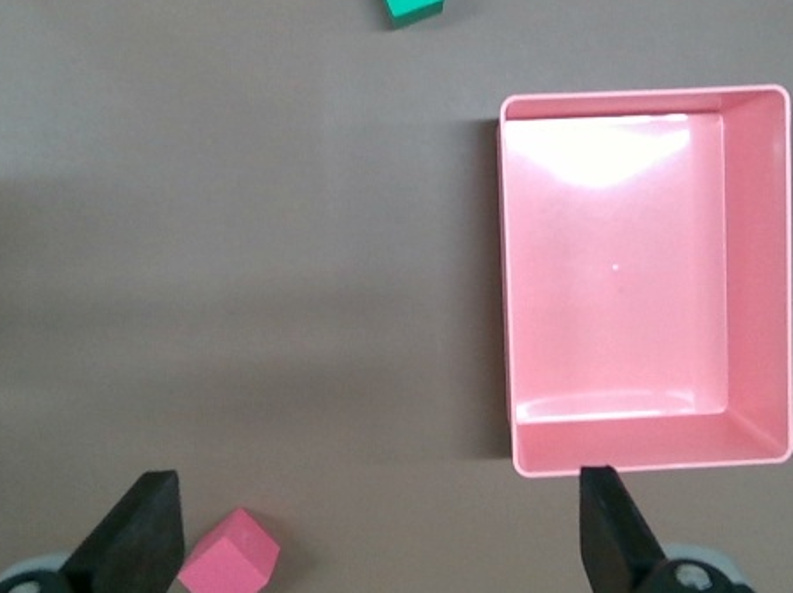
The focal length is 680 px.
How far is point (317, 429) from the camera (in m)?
0.670
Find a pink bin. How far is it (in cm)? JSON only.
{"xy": [645, 212], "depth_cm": 66.1}
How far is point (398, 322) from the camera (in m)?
0.665
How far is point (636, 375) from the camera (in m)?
0.672
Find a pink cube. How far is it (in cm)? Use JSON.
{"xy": [233, 560], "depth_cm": 60.7}
